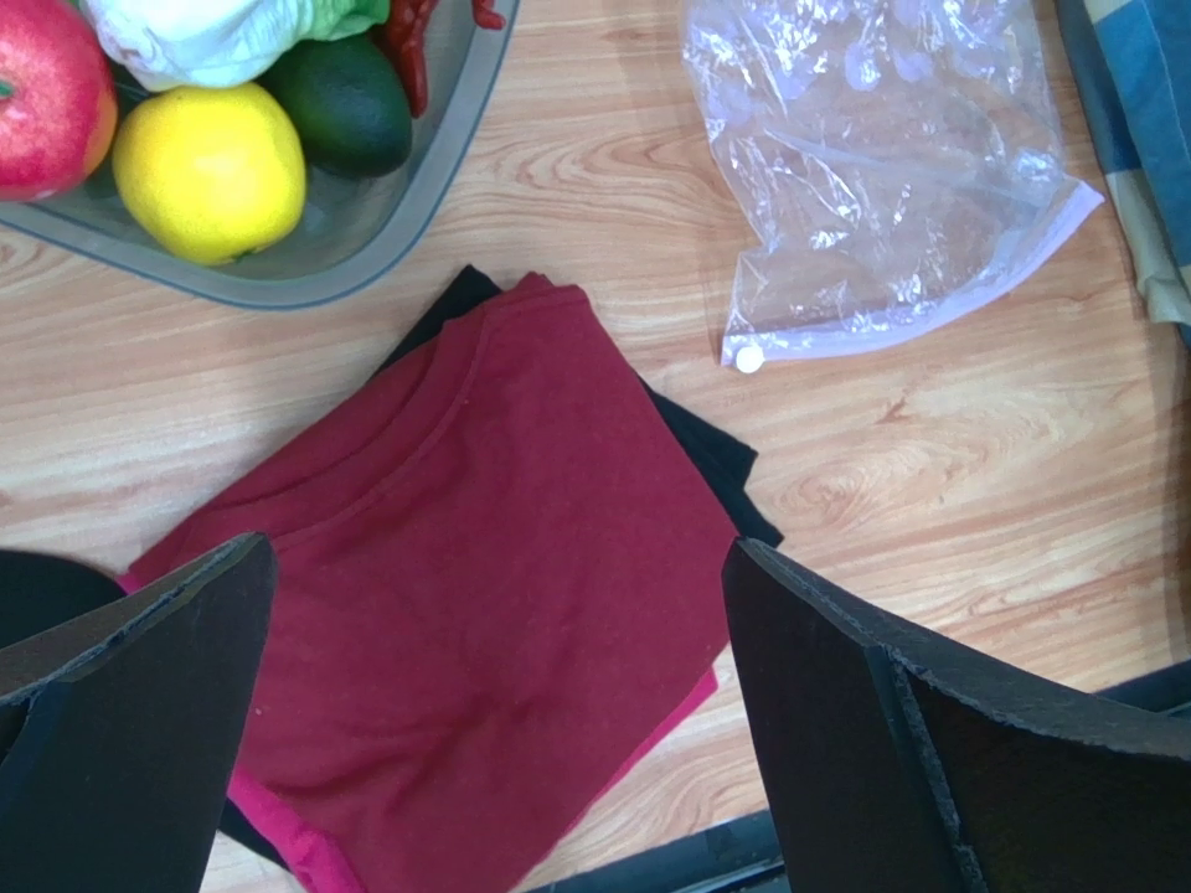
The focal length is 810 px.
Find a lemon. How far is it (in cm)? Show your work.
Location: (207, 156)
Opposite edges: (125, 204), (298, 137)
Size in pixels = sqrt((298 - 125)**2 + (204 - 137)**2) = 186 px
Real size ~ 7.7 cm
Depth = focal length * real size / size in pixels = 810 * 7.7 / 186 = 33.5 cm
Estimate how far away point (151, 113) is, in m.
0.318
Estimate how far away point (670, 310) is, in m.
0.449
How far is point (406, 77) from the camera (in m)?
0.380
